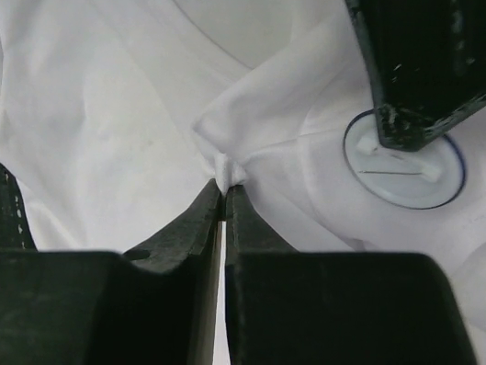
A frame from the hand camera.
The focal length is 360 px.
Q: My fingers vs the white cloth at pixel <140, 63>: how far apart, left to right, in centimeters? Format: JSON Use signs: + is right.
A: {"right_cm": -6.0}
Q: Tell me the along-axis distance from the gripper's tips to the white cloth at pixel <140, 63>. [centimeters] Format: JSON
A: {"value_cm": 10.9}
